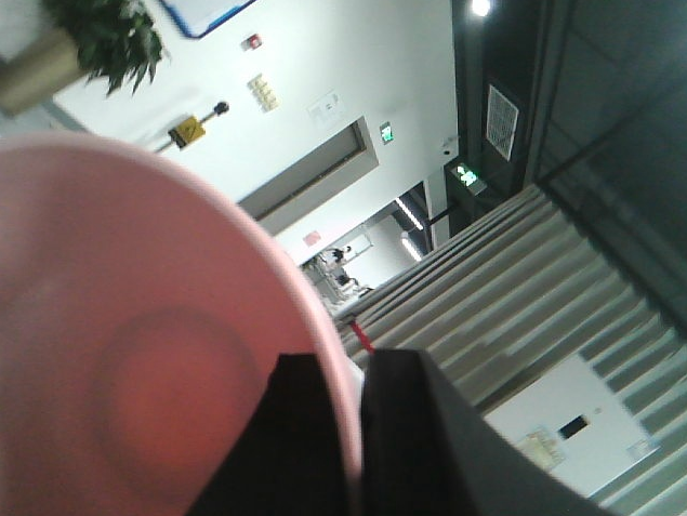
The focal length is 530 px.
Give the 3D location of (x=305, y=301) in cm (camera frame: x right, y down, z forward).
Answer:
(-0.7, 0.8, 9.7)

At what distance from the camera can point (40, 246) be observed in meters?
0.141

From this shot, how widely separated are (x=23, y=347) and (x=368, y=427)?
0.110m

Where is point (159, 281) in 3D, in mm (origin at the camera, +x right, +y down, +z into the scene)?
(-52, 7, 151)

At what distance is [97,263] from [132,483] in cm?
6.5

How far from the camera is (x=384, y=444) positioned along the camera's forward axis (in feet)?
0.281

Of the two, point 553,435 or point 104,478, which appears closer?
point 104,478

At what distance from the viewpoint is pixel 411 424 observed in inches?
3.55

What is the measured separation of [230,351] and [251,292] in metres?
0.026

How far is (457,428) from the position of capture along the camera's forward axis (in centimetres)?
8.2

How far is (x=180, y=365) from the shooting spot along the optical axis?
0.159 metres

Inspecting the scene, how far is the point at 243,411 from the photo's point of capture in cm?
15.8

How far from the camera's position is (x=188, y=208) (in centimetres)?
12.5

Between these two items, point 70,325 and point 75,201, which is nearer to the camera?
point 75,201

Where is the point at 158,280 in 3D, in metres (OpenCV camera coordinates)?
(-0.052, 0.006, 0.151)

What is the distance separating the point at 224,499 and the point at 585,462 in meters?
3.172

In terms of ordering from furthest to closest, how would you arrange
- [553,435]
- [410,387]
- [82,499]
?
[553,435] > [82,499] > [410,387]

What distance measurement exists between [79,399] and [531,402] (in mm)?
3092

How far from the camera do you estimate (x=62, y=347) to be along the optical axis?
0.507ft

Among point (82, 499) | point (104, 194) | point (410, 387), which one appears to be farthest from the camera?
point (82, 499)

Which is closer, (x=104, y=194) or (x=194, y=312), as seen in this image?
(x=104, y=194)

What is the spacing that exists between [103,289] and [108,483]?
5.6 cm

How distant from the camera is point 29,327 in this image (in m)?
0.149
